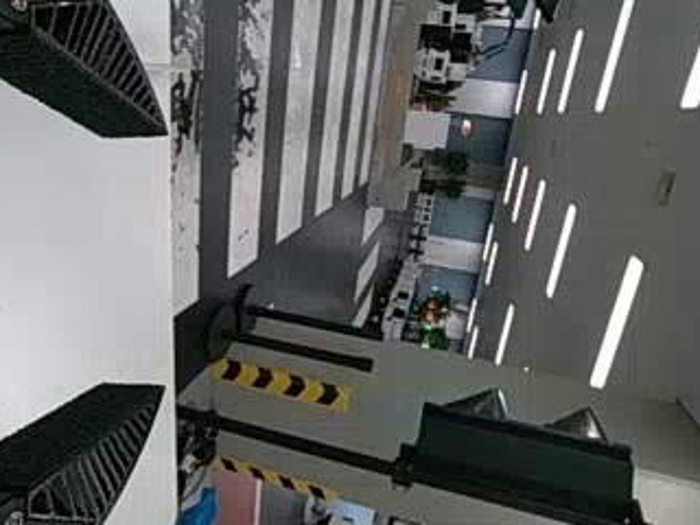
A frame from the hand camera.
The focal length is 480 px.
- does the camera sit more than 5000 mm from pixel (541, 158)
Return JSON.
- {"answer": true}
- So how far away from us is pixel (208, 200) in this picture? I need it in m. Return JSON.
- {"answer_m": 2.285}
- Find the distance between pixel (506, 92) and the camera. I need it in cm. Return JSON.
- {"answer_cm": 1301.4}
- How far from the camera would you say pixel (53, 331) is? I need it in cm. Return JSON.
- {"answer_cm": 47.8}
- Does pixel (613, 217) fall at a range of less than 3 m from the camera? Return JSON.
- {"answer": false}
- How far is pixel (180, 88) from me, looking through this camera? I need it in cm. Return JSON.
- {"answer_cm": 187.5}
